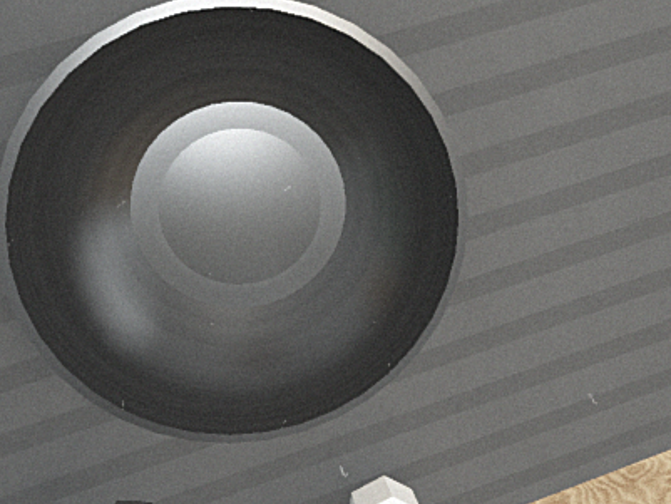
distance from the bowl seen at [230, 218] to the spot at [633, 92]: 15.4 centimeters
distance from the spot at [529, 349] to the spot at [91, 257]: 17.0 centimeters
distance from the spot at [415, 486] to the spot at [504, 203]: 12.4 centimeters
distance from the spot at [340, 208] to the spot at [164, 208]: 5.9 centimeters
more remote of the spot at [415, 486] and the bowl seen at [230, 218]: The spot at [415, 486]
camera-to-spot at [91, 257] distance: 21.2 centimeters
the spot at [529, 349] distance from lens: 27.0 centimeters
